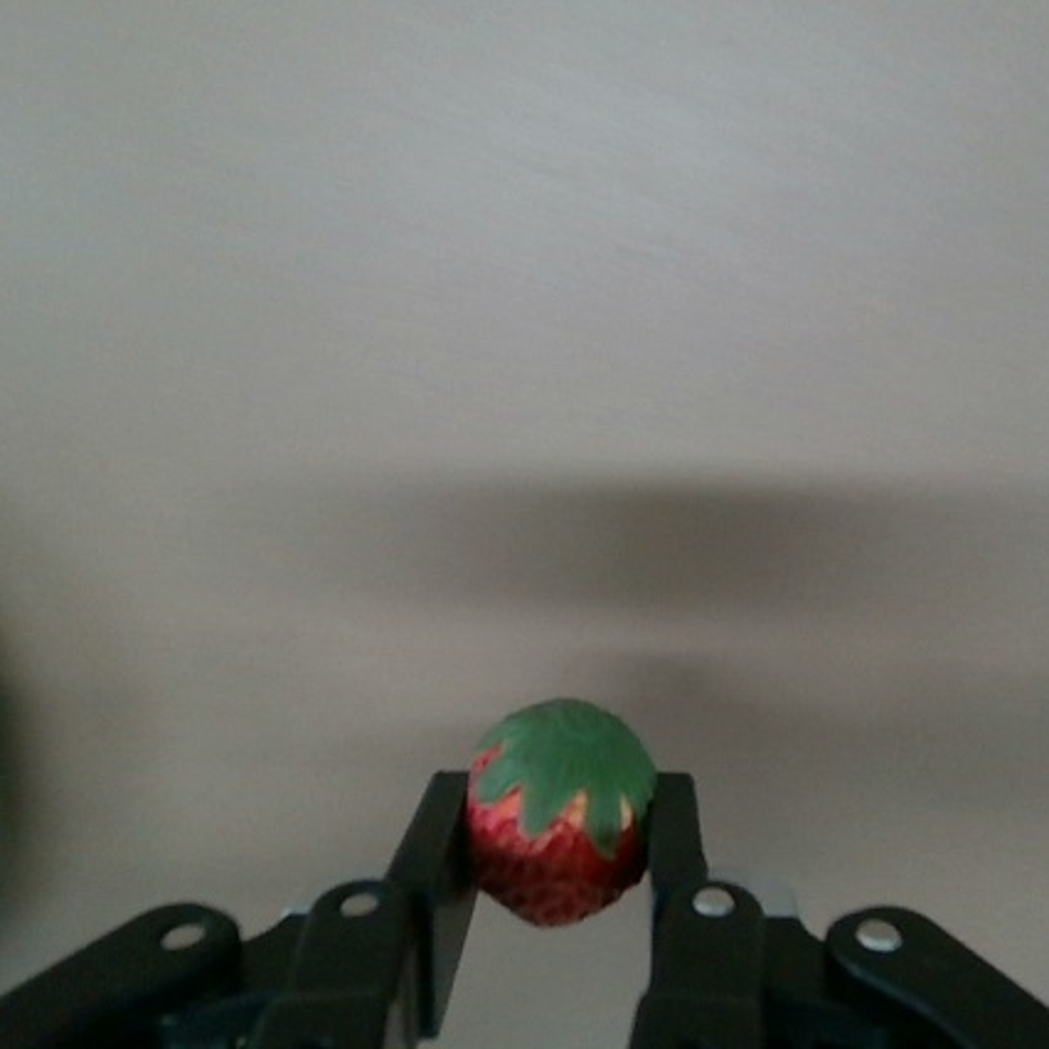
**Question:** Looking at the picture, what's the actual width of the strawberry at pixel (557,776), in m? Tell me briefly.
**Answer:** Width-wise, the strawberry at pixel (557,776) comes in at 0.027 m.

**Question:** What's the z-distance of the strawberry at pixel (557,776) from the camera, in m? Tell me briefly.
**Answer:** The strawberry at pixel (557,776) is at a depth of 0.138 m.

